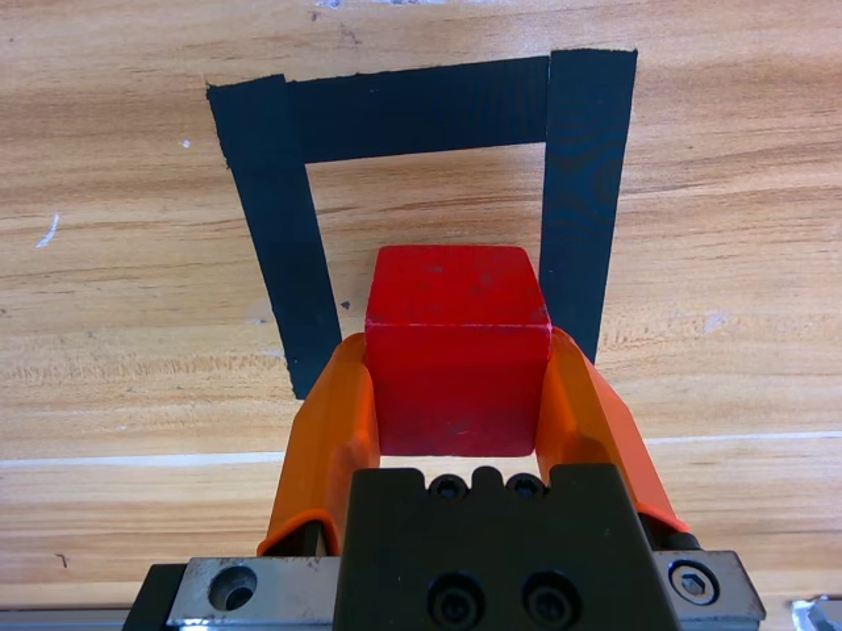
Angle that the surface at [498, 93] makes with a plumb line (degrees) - 90°
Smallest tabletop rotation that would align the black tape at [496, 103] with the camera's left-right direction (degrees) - 6°
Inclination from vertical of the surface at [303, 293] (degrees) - 90°
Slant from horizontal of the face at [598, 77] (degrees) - 1°
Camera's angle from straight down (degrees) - 34°
